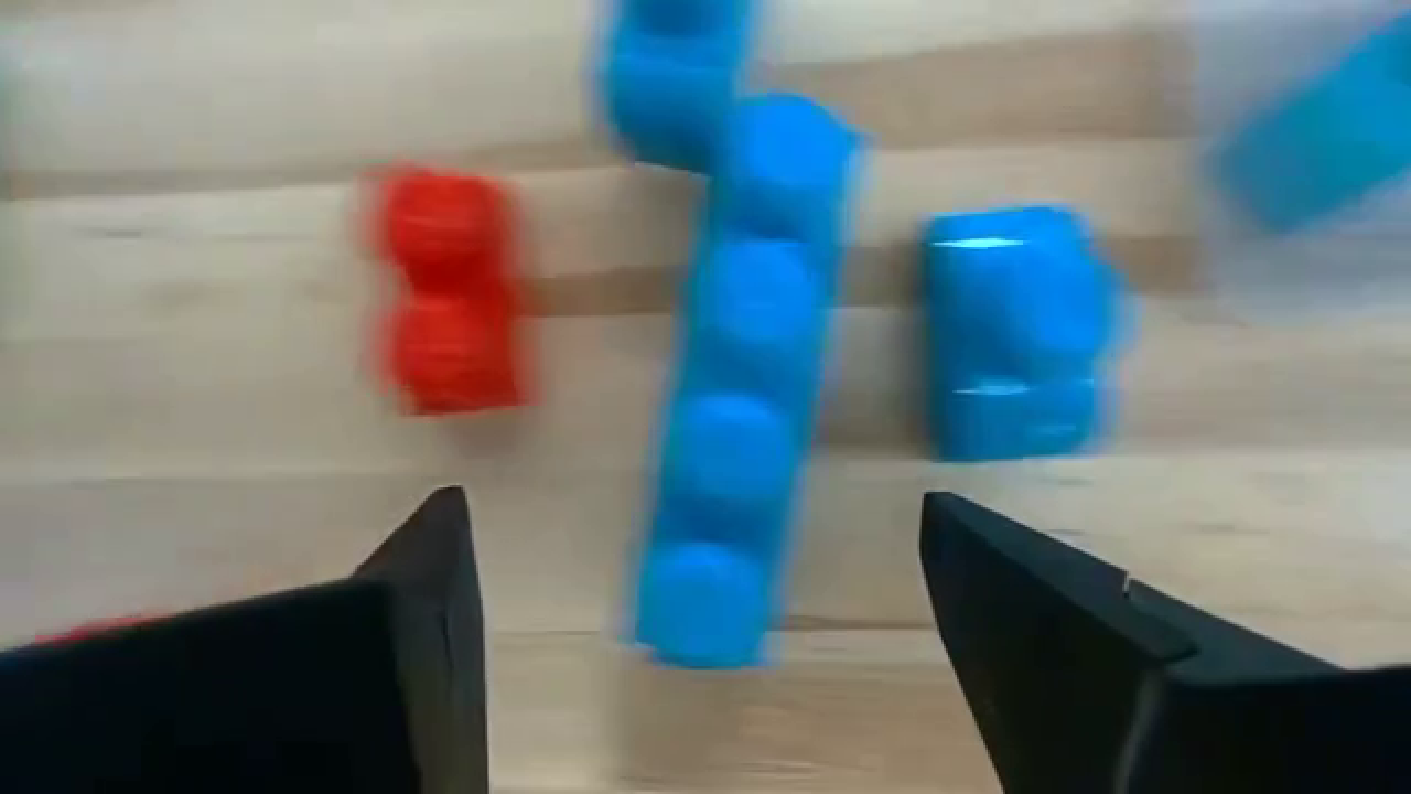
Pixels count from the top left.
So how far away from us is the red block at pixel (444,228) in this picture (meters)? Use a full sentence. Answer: In camera coordinates, the red block at pixel (444,228) has a depth of 0.175 m.
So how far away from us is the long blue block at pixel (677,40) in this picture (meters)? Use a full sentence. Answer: In camera coordinates, the long blue block at pixel (677,40) has a depth of 0.170 m.
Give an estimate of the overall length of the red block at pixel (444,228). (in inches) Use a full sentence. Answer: The actual length of the red block at pixel (444,228) is close to 2.4 in.
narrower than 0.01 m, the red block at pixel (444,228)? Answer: no
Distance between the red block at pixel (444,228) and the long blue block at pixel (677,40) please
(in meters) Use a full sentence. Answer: In the real scene, the red block at pixel (444,228) and the long blue block at pixel (677,40) are separated by 0.072 m, point to point.
